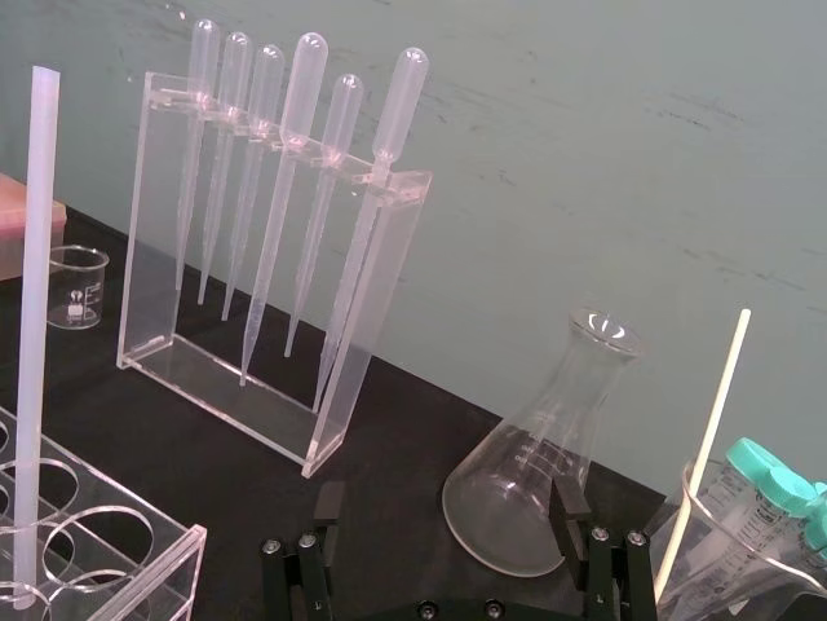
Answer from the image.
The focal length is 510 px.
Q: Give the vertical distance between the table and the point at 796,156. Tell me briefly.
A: Measured up from the table, the point at 796,156 is at 277 millimeters.
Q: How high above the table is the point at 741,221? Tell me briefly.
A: Relative to the table, the height of the point at 741,221 is 200 millimeters.
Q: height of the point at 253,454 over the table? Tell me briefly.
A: Measured up from the table, the point at 253,454 is at 0 millimeters.
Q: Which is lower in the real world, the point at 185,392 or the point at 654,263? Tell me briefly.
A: Of the point at 185,392 and the point at 654,263, the point at 185,392 is lower.
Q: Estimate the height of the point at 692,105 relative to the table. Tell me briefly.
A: The point at 692,105 is 291 millimeters above the table.
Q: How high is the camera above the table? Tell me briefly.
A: The camera is 235 millimeters above the table.
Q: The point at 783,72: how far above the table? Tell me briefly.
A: Measured up from the table, the point at 783,72 is at 344 millimeters.
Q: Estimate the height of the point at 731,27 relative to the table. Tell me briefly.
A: The point at 731,27 is 367 millimeters above the table.
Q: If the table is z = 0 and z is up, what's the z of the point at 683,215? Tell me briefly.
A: Measured up from the table, the point at 683,215 is at 185 millimeters.
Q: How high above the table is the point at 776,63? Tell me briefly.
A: The point at 776,63 is 350 millimeters above the table.
